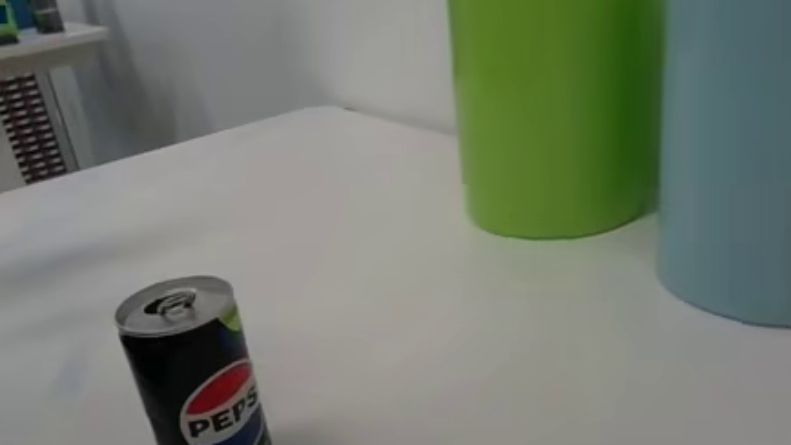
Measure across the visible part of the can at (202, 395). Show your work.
Actual span ≈ 4.8 cm
Edges: (146, 410), (254, 383)
Span in pixels = √((254 − 146)² + (410 − 383)²) = 111 px
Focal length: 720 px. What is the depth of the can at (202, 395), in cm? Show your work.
Depth = focal length × actual span ÷ span in pixels = 720 × 4.8 ÷ 111 = 31.1 cm
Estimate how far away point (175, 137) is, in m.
1.847
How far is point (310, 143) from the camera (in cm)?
91.5
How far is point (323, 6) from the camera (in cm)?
101.2
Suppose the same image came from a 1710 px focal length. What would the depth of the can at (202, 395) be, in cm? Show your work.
Depth = focal length × actual span ÷ span in pixels = 1710 × 4.8 ÷ 111 = 73.9 cm
